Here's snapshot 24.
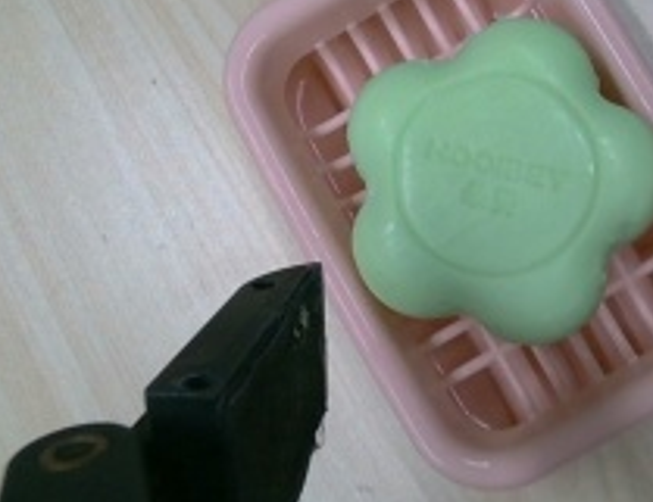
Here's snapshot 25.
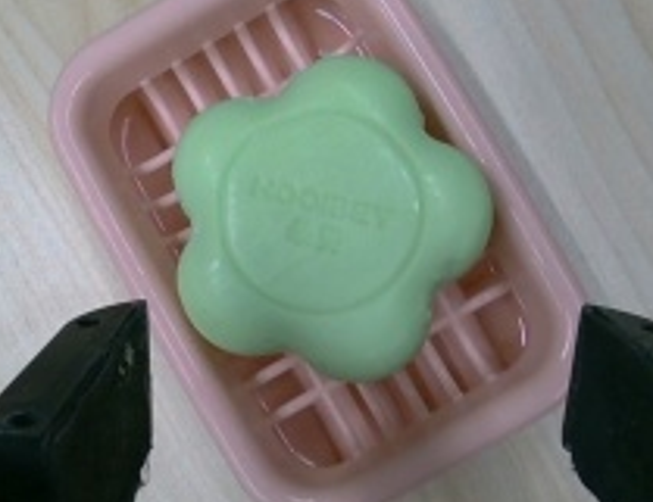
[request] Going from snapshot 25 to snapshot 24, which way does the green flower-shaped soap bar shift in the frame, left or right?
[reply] right
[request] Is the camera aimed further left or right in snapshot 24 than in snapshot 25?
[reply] left
